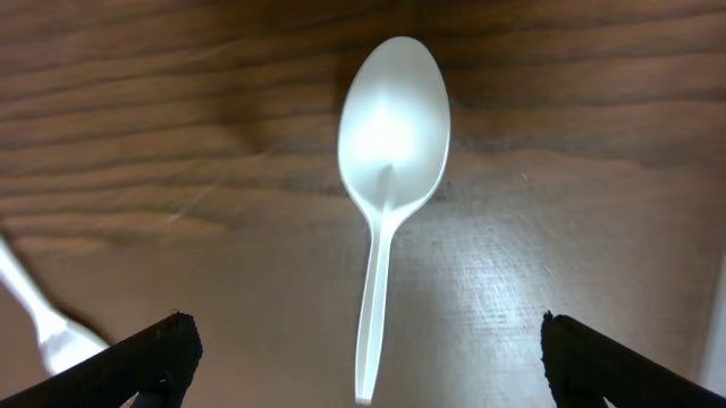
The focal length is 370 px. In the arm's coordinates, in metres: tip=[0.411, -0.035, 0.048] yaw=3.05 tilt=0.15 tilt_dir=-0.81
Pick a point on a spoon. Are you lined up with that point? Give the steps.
Spoon: at (397, 119)
Where the gripper would land: (380, 239)
Offset right in the image ≈ 0.005 m
Offset up in the image ≈ 0.049 m
Image right, in the arm's axes = (cos(yaw), sin(yaw)) = (cos(3.05), sin(3.05)) = (-0.996, 0.091)
Image up, in the arm's axes = (-sin(yaw), cos(yaw)) = (-0.091, -0.996)
Move = offset right · image right + offset up · image up = 0.005 · (-0.996, 0.091) + 0.049 · (-0.091, -0.996) = (-0.009, -0.048) m
Goal = tip + move = (0.411, -0.035) + (-0.009, -0.048) = (0.402, -0.083) m
Distance to move = √((-0.009)² + (-0.048)²) = 0.049 m
Lined up (within 0.02 m)? 0.049 ≥ 0.02, so no
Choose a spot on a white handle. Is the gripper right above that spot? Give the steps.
White handle: at (377, 277)
Where the gripper would land: (380, 239)
Offset right in the image ≈ -0.001 m
Offset up in the image ≈ -0.018 m
Image right, in the arm's axes = (cos(yaw), sin(yaw)) = (cos(3.05), sin(3.05)) = (-0.996, 0.091)
Image up, in the arm's axes = (-sin(yaw), cos(yaw)) = (-0.091, -0.996)
Move = offset right · image right + offset up · image up = -0.001 · (-0.996, 0.091) + (-0.018) · (-0.091, -0.996) = (0.003, 0.018) m
Goal = tip + move = (0.411, -0.035) + (0.003, 0.018) = (0.414, -0.017) m
Distance to move = √(0.003² + 0.018²) = 0.018 m
Lined up (within 0.02 m)? 0.018 < 0.02, so yes
